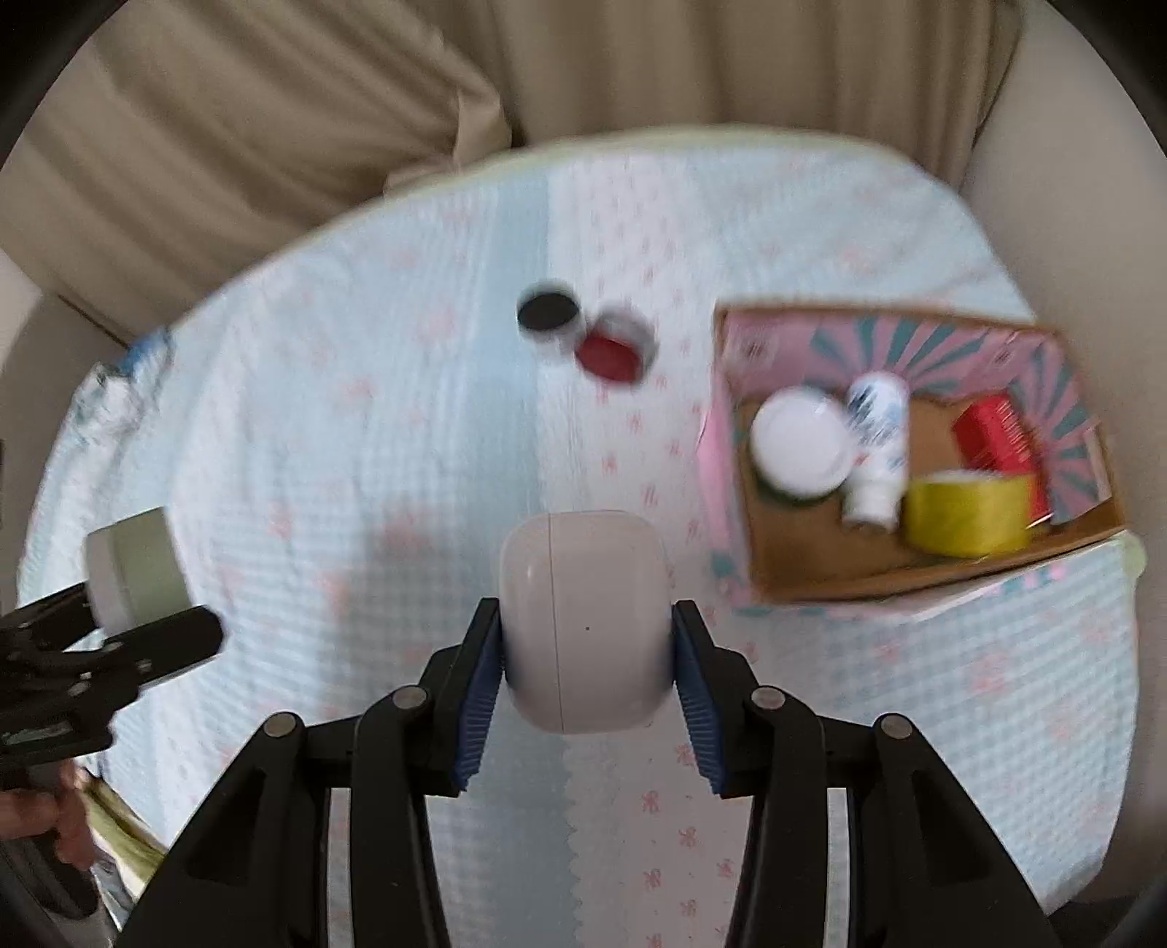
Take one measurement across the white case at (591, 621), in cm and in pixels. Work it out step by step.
True size ≈ 4.0 cm
Endpoints: (503, 630), (670, 614)
Size in pixels = √((670 − 503)² + (630 − 614)²) = 168 px
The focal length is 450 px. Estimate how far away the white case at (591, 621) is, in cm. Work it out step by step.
Distance = focal length × true size / size in pixels = 450 × 4.0 / 168 = 10.7 cm
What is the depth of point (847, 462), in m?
0.227
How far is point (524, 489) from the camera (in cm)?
33.5
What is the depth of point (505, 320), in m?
0.387
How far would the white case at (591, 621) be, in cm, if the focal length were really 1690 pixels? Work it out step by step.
Distance = focal length × true size / size in pixels = 1690 × 4.0 / 168 = 40.2 cm
